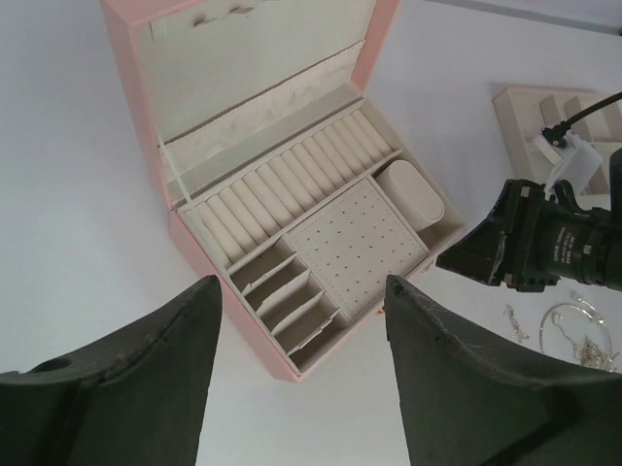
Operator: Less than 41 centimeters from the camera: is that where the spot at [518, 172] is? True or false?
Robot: False.
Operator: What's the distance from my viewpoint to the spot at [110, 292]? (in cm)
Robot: Approx. 37 centimeters.
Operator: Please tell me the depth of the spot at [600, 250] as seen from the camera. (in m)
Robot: Approx. 0.31 meters.
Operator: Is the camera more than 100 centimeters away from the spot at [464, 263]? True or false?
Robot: False.
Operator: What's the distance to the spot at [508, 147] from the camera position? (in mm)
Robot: Approx. 582 millimeters.
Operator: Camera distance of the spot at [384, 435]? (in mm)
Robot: Approx. 416 millimeters.
